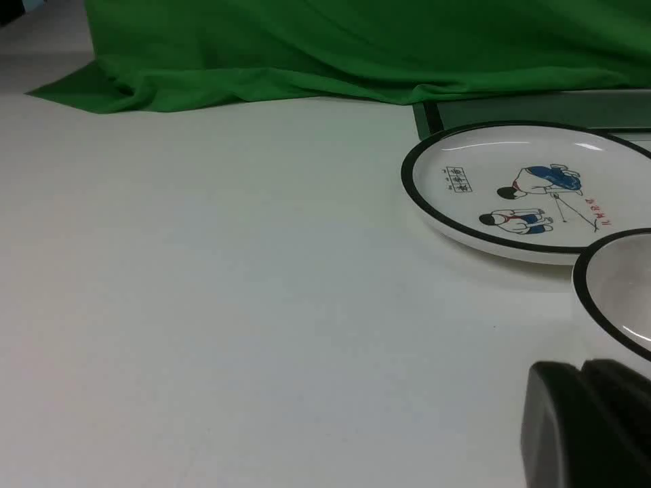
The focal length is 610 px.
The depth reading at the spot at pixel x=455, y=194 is 44 centimetres.
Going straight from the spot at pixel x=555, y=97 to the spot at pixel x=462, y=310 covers 35 centimetres.
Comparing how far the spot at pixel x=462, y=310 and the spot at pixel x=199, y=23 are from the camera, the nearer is the spot at pixel x=462, y=310.
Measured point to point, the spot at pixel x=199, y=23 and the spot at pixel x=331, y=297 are 36 centimetres apart.
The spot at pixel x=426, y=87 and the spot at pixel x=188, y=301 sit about 36 centimetres from each other.
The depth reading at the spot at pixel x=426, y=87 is 61 centimetres.
